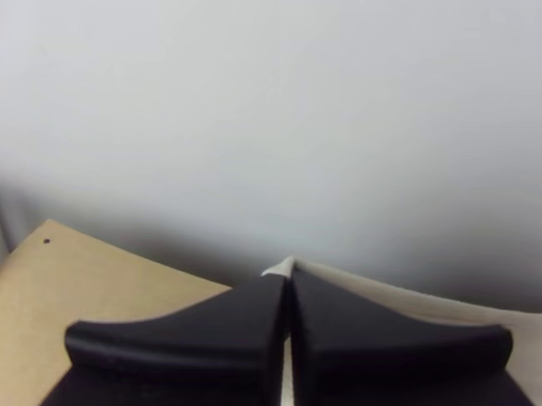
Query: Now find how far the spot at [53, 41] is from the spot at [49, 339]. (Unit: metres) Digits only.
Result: 0.364
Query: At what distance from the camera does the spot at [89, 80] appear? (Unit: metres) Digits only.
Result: 0.337
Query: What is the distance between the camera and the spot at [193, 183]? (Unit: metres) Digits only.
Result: 0.371
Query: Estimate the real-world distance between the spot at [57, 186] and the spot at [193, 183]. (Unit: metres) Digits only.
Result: 0.260
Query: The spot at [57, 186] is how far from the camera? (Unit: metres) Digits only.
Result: 0.437
